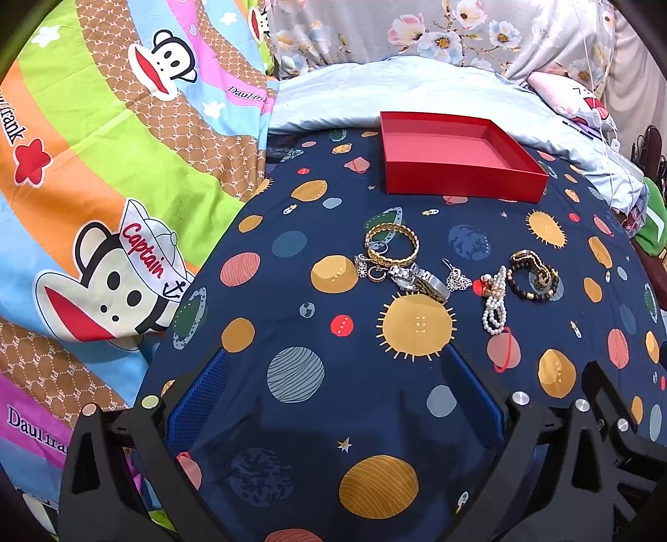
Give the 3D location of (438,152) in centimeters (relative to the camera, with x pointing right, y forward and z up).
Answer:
(18.5, 39.0, 20.8)

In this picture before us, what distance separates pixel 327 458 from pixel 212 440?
9.4cm

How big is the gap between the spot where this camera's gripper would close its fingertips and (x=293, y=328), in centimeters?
9.5

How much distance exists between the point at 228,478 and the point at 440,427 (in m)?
0.164

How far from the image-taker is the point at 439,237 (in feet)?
0.864

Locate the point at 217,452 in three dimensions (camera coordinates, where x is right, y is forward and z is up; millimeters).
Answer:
(-92, 150, -143)

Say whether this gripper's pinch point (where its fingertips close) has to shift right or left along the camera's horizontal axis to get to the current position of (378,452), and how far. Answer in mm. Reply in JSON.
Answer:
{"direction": "right", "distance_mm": 31}

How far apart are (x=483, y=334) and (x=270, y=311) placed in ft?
0.631

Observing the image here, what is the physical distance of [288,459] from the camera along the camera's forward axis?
5.76 inches

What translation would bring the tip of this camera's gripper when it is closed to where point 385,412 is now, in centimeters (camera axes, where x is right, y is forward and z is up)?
(3.8, 3.2, -6.7)

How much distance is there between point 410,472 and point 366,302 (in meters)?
0.148

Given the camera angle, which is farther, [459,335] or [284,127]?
[284,127]

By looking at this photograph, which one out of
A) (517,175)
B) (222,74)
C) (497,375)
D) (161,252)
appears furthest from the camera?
(222,74)

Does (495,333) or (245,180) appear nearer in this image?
(495,333)

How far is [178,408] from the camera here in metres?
0.065

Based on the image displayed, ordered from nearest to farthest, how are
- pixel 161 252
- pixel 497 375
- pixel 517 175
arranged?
pixel 497 375 < pixel 517 175 < pixel 161 252

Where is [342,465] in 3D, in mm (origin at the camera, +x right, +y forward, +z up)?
(6, 140, -135)

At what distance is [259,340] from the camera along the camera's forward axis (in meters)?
0.213

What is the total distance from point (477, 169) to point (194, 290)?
36.9 centimetres

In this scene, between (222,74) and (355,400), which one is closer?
(355,400)

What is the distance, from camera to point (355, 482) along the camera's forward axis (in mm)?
131

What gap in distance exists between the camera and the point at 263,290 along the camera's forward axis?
24.8 centimetres

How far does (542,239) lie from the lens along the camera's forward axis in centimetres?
23.9

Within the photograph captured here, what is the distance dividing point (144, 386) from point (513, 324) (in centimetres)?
36.3

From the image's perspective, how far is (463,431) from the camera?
0.465ft

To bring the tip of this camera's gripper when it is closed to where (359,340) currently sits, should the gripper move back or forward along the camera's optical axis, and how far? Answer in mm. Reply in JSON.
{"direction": "forward", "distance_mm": 73}

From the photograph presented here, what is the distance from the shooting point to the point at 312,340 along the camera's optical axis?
0.208 metres
